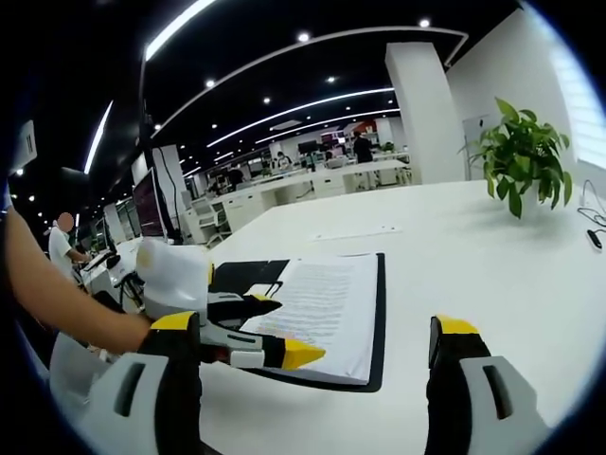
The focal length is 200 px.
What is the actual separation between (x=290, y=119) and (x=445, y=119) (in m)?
4.367

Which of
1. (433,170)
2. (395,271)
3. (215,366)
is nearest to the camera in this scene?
(215,366)

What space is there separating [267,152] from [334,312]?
18.982 ft

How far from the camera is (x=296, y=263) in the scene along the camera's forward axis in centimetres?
47.9

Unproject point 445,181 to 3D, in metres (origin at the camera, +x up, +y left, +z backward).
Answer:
(0.709, -1.879, -2.282)

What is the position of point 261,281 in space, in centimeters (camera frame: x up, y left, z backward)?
(-11.6, 11.7, -45.5)

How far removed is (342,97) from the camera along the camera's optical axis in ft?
13.848

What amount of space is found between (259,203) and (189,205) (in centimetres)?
174.4

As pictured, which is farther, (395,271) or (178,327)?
(395,271)

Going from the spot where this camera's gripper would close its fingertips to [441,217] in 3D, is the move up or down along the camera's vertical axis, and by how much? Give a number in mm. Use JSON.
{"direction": "up", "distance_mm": 108}

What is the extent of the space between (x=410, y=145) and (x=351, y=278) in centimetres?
290.8

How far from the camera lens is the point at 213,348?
0.476 feet

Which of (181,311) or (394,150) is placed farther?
(394,150)

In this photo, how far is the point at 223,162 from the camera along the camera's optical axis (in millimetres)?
5381

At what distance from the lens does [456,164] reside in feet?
7.046

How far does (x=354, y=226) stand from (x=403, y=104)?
2662 mm

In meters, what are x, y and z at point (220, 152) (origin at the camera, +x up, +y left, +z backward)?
(2.397, 2.728, -5.216)

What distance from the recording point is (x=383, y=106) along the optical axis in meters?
4.877

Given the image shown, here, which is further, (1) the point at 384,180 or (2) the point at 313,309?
(1) the point at 384,180

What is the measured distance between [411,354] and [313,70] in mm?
4422

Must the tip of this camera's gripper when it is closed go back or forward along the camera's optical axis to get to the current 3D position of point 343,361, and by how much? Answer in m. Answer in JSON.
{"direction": "forward", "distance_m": 0.077}

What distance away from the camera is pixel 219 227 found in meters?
3.306

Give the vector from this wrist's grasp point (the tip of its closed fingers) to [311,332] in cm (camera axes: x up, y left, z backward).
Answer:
(-8.2, 0.4, -13.8)

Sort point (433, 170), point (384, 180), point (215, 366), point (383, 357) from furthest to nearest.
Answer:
point (384, 180)
point (433, 170)
point (215, 366)
point (383, 357)

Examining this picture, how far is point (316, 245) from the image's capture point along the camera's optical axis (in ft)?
1.885

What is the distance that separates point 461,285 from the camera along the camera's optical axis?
0.263 meters

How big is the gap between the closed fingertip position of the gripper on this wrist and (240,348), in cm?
8.2
